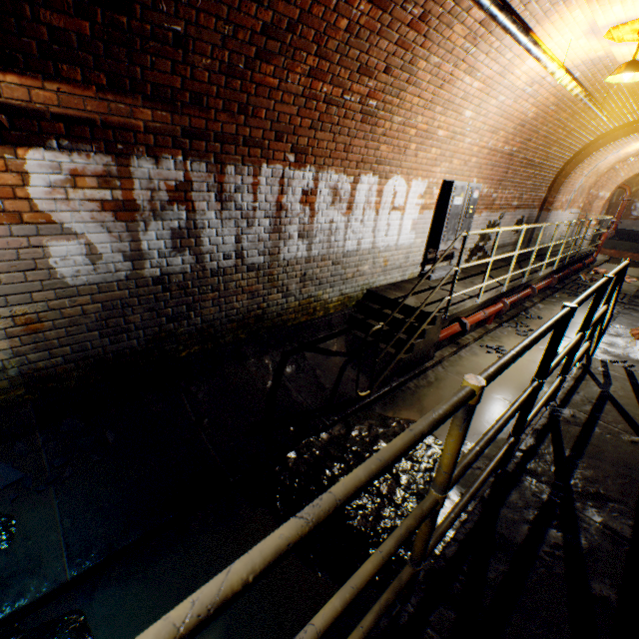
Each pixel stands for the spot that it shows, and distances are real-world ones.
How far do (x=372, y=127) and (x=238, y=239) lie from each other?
2.41 m

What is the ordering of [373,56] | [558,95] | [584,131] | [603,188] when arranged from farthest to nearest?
[603,188], [584,131], [558,95], [373,56]

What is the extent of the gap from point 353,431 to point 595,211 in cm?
1710

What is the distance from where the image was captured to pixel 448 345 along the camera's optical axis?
5.91 m

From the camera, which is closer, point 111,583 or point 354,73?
point 111,583

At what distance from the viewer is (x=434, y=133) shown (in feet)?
16.9

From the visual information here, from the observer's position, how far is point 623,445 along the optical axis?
2.60 metres

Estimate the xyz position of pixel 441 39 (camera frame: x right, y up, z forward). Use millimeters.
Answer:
(1418, 3246, 3703)

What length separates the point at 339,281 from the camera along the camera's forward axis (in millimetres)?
5250

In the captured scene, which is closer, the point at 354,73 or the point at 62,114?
the point at 62,114

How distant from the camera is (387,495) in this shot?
119 inches

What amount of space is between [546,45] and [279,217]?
441cm

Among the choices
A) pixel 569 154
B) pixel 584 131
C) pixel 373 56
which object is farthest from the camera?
pixel 569 154

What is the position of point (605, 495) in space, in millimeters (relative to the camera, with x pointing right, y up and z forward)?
(1924, -1185, 2148)

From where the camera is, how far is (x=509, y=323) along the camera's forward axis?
24.1 ft

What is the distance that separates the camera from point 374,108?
4098mm

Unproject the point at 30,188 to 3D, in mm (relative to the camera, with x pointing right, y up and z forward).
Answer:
(-2202, 1000, 2434)

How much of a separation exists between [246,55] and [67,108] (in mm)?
1524

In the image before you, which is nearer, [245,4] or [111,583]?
[111,583]

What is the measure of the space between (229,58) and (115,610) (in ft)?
14.3

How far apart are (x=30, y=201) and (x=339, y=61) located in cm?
317

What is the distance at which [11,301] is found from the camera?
2.61 metres

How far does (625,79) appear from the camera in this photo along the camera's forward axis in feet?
13.5
